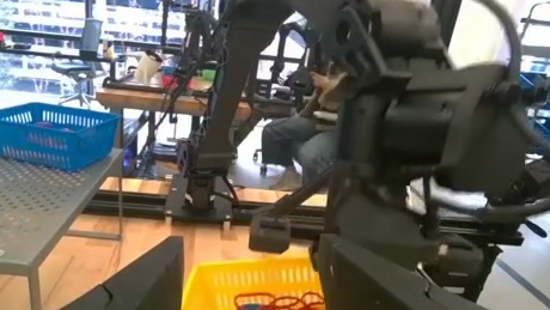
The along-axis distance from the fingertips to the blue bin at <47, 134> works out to 0.36 metres.
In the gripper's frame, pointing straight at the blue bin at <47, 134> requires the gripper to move down.
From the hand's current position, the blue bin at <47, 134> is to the left.
